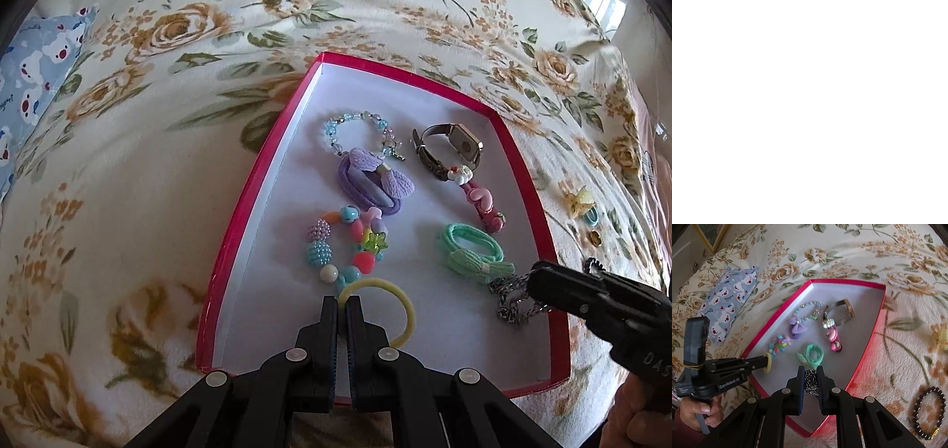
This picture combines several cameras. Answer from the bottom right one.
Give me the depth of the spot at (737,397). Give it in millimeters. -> Approximately 192mm.
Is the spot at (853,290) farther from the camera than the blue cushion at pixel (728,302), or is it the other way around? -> The blue cushion at pixel (728,302).
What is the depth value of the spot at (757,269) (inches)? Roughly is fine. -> Approximately 23in.
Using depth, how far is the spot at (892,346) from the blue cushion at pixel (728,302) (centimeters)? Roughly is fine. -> Approximately 71cm.
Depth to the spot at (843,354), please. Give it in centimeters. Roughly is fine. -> Approximately 16cm.
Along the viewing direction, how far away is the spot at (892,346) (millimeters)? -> Approximately 131mm.
